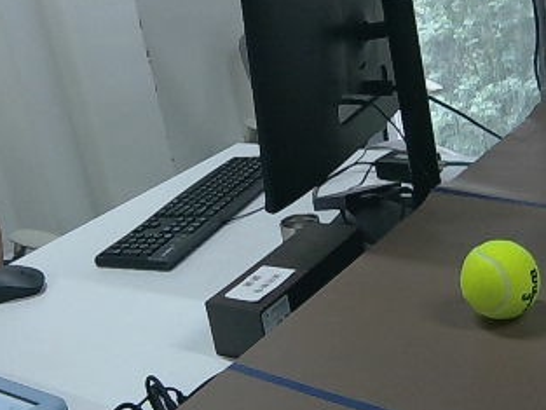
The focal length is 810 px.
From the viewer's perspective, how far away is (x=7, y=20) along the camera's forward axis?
2.28 metres

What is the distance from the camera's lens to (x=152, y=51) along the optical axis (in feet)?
7.32

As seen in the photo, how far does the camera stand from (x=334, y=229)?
105.7 centimetres

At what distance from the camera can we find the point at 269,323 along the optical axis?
899 mm

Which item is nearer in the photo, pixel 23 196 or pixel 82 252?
pixel 82 252

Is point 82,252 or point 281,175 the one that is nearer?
point 281,175

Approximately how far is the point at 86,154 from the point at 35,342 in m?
1.50

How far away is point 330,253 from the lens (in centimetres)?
99.6

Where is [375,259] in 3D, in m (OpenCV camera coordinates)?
(0.110, 0.057, 0.868)

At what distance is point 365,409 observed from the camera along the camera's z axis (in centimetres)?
63.7

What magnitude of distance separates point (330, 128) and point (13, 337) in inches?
19.75

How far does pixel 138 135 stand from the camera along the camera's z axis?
233.9 centimetres

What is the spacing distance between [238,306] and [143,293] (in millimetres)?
268

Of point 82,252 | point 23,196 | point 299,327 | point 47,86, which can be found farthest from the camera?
point 23,196

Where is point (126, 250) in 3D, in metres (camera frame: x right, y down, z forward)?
(-0.225, 0.069, 1.248)

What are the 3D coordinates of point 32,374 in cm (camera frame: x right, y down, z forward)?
(-28.7, 20.1, 97.6)

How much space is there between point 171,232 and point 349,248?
1.185ft

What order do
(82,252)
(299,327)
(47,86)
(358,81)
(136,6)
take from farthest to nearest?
(47,86), (136,6), (82,252), (358,81), (299,327)

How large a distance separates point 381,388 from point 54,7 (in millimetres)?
1955

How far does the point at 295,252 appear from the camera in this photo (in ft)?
3.33

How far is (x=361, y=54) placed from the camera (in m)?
1.12

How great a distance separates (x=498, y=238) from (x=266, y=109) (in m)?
0.29

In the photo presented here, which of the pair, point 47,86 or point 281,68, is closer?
point 281,68
